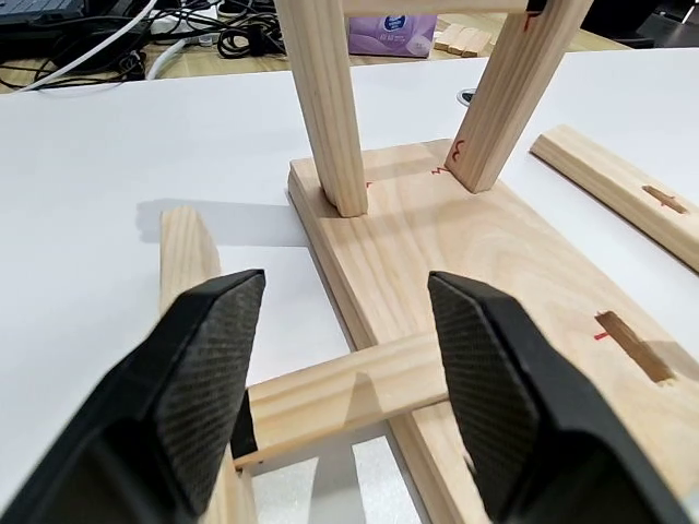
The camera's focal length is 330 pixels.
Looking at this photo, what's the depth of pixel x=229, y=34, in mm? A rough figure will do.
466
What's the depth of pixel x=54, y=298 in this frame, in mm? A rough figure will do.
181
Determine whether the crossbar at x=350, y=395 is positioned farther from the camera than pixel x=415, y=202.
No.
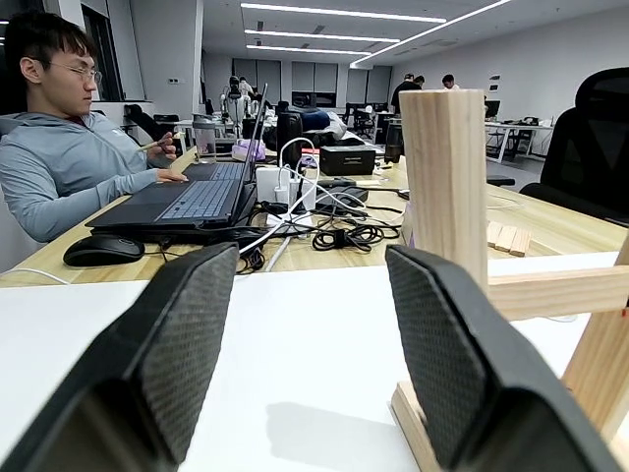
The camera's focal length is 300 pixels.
Looking at this photo, what's the depth of the crossbar at x=554, y=292, in mm? A rough figure will do.
136
What's the depth of pixel x=268, y=240 in this frame, in mm? A rough figure will do.
489
Determine whether pixel x=582, y=281 is positioned farther from the camera than pixel x=65, y=303.
No.
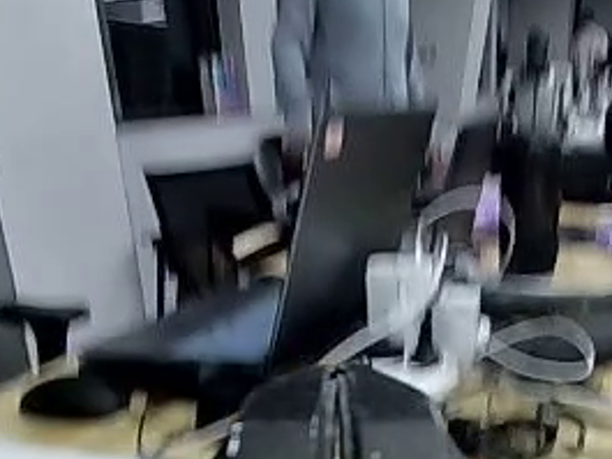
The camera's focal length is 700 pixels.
Looking at this photo, what's the depth of pixel x=590, y=340, in mm? A rough figure will do.
683
What's the depth of pixel x=329, y=215 in this frame, in mm? A rough figure will do.
672
Determine whether pixel x=497, y=411 is positioned farther from the camera than pixel x=409, y=294.
No.
